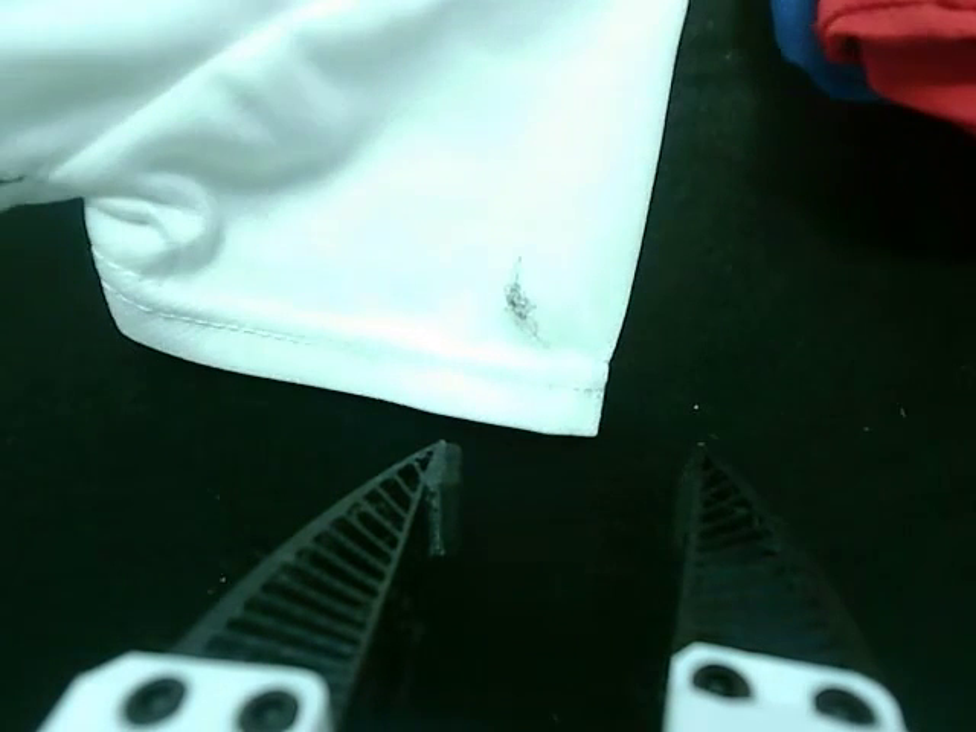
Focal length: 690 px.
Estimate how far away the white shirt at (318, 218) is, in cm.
15.6
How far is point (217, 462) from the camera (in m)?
0.168
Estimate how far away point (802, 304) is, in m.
0.157
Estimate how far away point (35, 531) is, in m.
0.174
